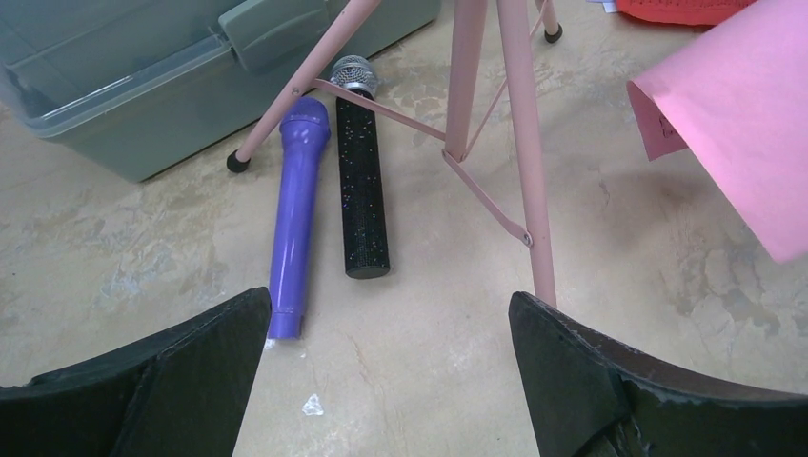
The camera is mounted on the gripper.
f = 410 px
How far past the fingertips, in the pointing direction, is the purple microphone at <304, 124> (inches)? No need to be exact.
10 in

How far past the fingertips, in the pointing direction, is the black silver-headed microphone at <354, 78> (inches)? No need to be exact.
12 in

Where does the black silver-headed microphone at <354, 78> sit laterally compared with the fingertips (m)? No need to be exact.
0.05 m to the left

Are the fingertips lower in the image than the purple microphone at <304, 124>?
Yes

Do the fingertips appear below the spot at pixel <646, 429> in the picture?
No

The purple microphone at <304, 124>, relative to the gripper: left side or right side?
Left

